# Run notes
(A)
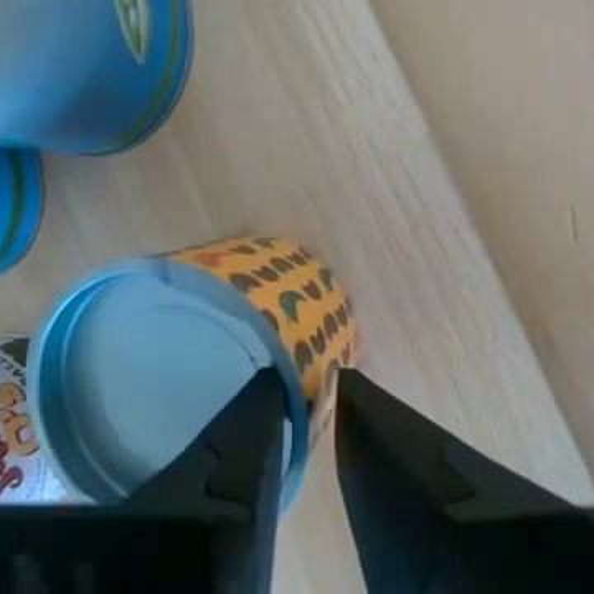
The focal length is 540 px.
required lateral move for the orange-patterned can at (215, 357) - Left
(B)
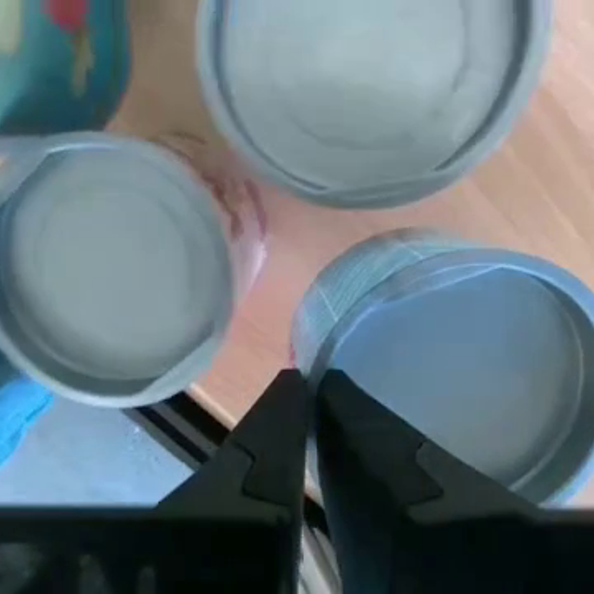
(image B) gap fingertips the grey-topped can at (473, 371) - 3 cm
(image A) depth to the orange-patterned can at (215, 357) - 12 cm
